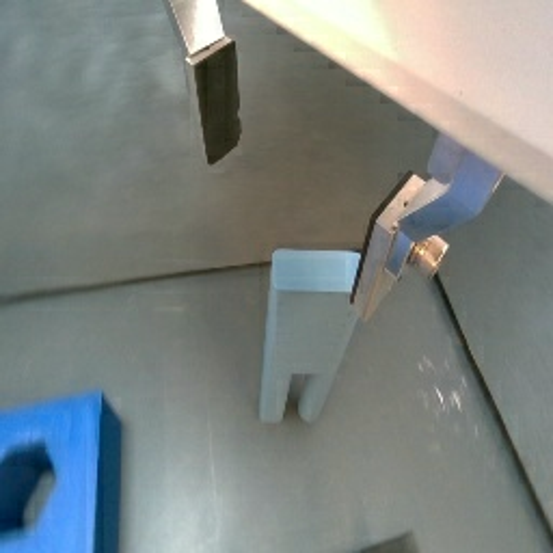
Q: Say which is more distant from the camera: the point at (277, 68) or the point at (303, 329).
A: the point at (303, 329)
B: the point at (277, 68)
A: B
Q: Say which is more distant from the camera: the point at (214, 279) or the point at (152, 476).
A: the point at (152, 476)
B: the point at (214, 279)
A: B
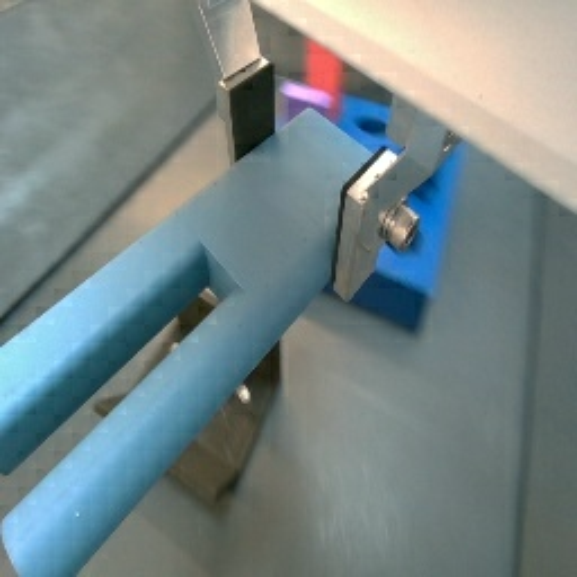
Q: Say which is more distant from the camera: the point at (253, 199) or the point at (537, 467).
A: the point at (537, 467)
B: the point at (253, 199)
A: A
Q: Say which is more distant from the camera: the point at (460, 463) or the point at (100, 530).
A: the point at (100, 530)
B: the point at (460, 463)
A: B
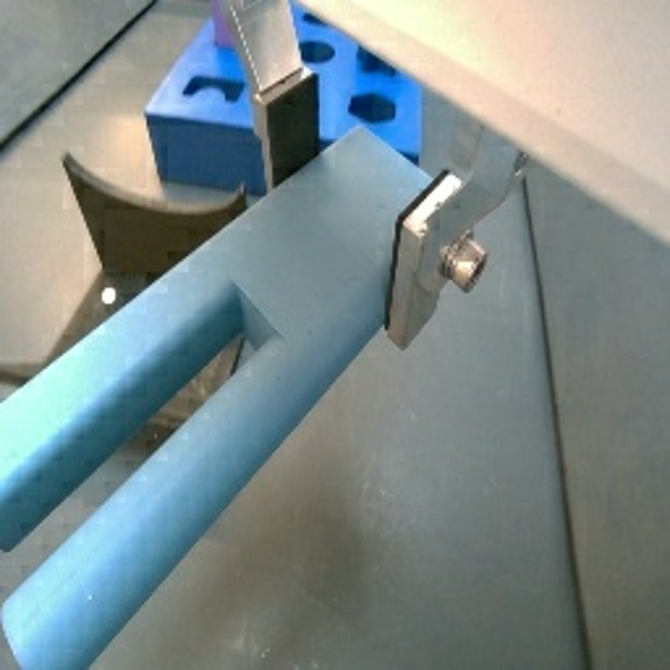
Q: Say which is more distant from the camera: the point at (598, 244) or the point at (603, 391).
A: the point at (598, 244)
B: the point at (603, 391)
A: A
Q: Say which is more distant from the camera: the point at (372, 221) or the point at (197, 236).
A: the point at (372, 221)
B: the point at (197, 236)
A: B
